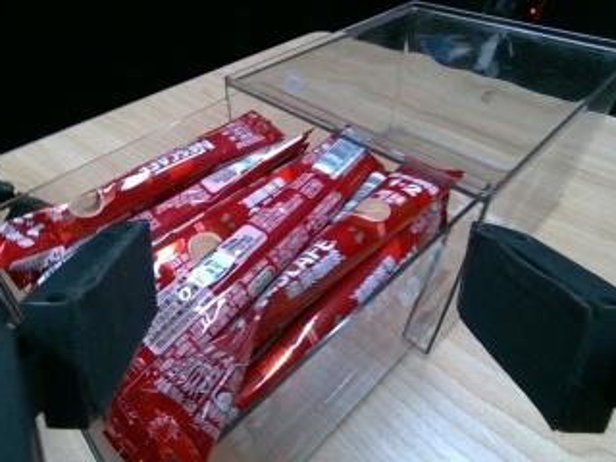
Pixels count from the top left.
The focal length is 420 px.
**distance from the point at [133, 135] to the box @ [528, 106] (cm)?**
around 34.7 cm

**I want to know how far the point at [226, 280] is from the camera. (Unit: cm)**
around 13.5 cm

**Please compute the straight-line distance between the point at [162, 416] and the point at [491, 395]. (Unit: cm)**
around 17.8 cm

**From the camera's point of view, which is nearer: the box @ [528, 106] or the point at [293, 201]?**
the point at [293, 201]

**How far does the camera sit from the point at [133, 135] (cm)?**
around 40.8 cm

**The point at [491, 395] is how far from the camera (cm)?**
around 22.0 cm

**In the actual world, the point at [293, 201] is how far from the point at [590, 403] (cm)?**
around 11.2 cm

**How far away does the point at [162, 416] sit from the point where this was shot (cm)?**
around 10.3 cm

